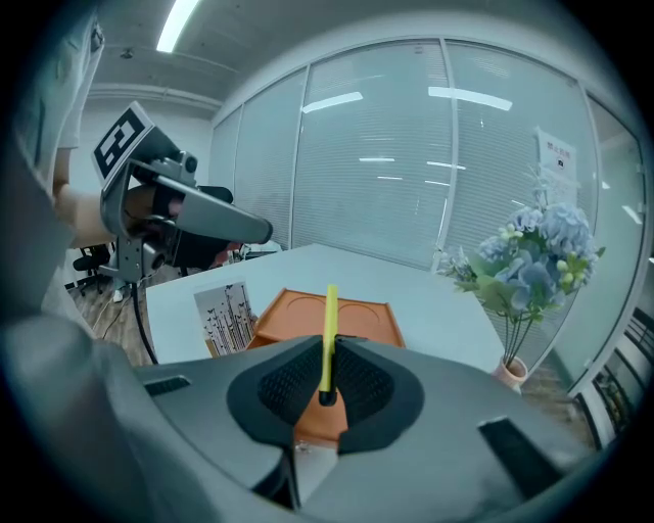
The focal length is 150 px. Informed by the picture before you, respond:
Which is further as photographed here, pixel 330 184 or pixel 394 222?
pixel 330 184

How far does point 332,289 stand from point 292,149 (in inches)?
55.83

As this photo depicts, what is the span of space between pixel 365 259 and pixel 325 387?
0.822m

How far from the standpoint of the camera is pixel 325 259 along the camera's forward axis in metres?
0.819

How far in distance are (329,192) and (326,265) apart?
0.591 meters

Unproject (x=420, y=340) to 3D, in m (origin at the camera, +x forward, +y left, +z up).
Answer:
(0.313, -0.225, -0.199)

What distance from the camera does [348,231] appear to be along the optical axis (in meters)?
1.036

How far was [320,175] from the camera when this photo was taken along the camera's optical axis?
1.061 m

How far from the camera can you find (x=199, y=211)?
3.74 inches

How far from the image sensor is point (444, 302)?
0.479 metres

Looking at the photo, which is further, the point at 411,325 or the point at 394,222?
the point at 394,222

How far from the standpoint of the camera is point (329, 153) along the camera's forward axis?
3.219 feet

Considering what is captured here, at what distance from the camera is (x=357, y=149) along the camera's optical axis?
0.876 m

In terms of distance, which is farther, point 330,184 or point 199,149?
point 199,149

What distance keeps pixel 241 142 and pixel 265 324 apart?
2244 mm

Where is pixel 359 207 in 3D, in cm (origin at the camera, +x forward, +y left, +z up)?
(96.3, -20.8, 33.0)

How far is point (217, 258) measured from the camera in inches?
5.68
